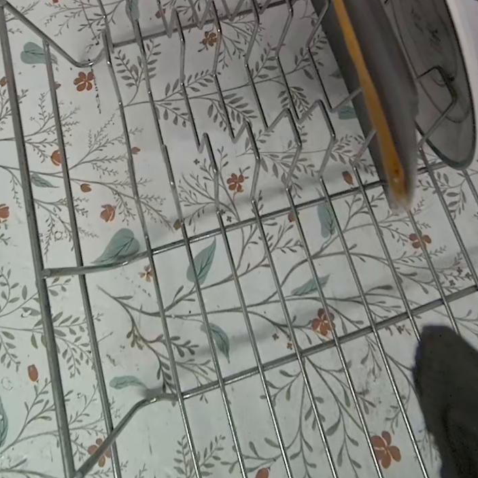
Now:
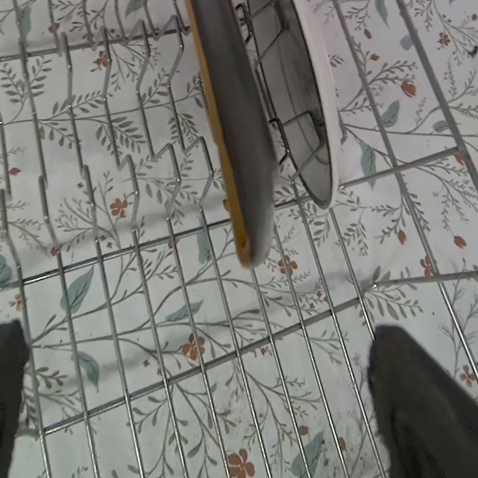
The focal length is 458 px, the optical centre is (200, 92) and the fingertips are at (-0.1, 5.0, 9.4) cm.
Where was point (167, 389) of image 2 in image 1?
[299, 363]
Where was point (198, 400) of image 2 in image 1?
[333, 377]
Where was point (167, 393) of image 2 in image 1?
[300, 367]
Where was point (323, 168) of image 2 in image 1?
[458, 126]
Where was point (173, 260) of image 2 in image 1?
[295, 233]
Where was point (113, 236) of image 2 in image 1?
[232, 210]
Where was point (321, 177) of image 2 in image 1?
[457, 135]
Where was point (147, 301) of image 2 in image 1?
[273, 274]
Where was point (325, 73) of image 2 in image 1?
[458, 10]
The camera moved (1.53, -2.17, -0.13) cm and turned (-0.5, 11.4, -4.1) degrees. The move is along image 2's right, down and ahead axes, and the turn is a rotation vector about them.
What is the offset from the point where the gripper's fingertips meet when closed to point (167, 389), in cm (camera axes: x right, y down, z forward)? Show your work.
Match in image 1: (299, 363)
Lens distortion: small
Without the rotation = (299, 363) rotated by (0.5, -11.4, 4.1) degrees = (187, 356)
Shift in y = 356 - 389 = -33 px
Pixels from centre = 356 - 92 = 264 px
Depth = (focal length * move down - pixels from centre * move ahead) / shift = (458 * (-2.17) - 264 * (-0.13)) / (-33) = (-993.86 - (-34.32)) / (-33) = -959.54 / (-33) = 29.1 cm
Right of the camera: about -2.1 cm
Down from the camera: about 17.7 cm
From the fingertips = (right, down, depth) - fingertips = (-2.1, 17.7, 29.1) - (-0.1, 5.0, 9.4) = (-2.0, 12.7, 19.7) cm
Between the fingers? no
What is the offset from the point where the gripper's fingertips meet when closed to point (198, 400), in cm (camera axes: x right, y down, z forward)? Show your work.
Match in image 1: (333, 377)
Lens distortion: small, but non-square pixels can throw off triangulation
Estimated depth: about 31.6 cm
Right of the camera: about -0.1 cm
Down from the camera: about 19.9 cm
From the fingertips = (right, down, depth) - fingertips = (-0.1, 19.9, 31.6) - (-0.1, 5.0, 9.4) = (0.0, 14.9, 22.2) cm
Between the fingers? no
